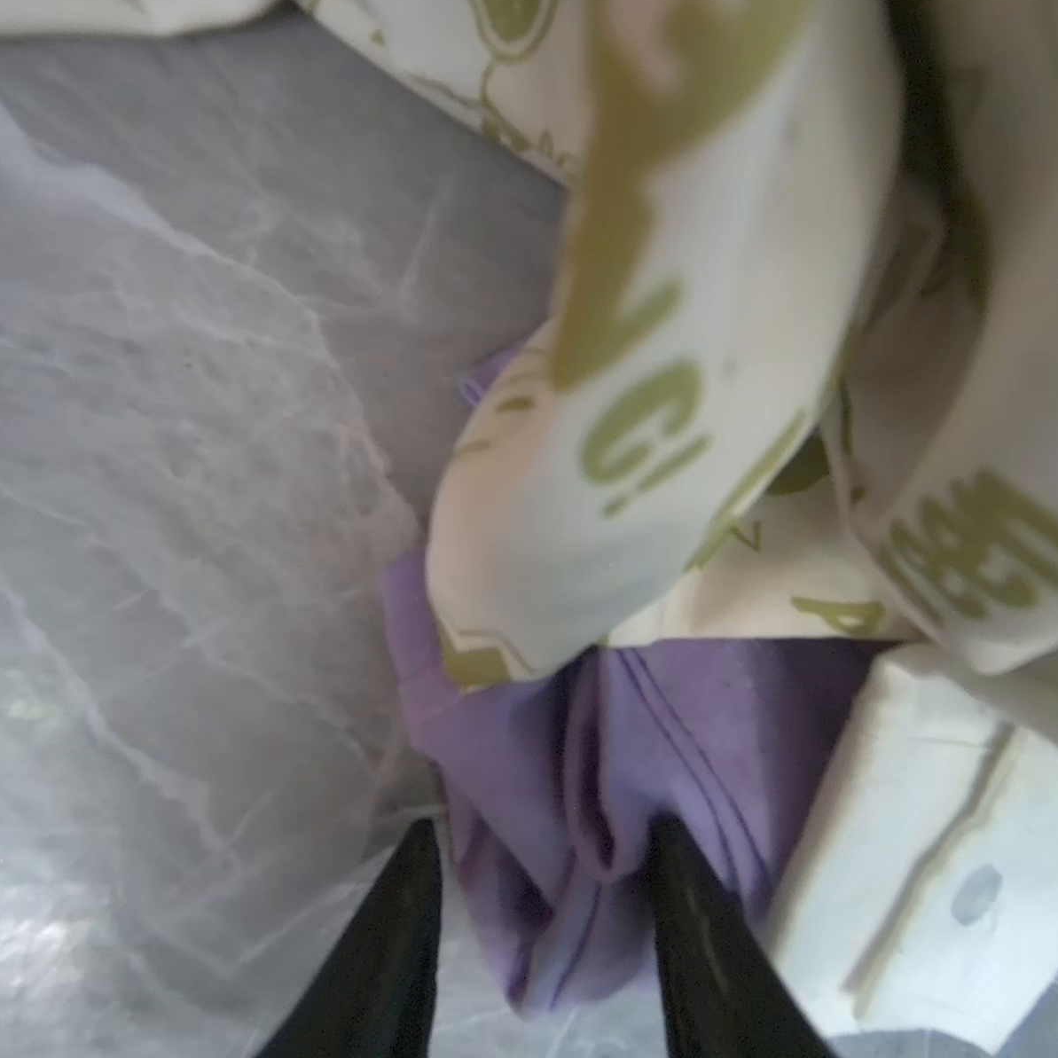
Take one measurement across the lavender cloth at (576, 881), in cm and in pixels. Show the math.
Actual size ≈ 5.8 cm
Endpoints: (551, 1009), (624, 649)
Size in the image = √((624 - 551)² + (1009 - 649)²) = 367 px
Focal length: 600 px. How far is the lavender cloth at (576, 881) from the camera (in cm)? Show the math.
Distance = focal length · actual size / size in the image = 600 · 5.8 / 367 = 9.5 cm
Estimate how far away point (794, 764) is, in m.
0.096
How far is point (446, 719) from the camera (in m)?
0.086
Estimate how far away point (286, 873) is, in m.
0.095
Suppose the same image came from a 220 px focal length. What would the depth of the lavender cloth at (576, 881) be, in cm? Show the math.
Distance = focal length · actual size / size in the image = 220 · 5.8 / 367 = 3.5 cm
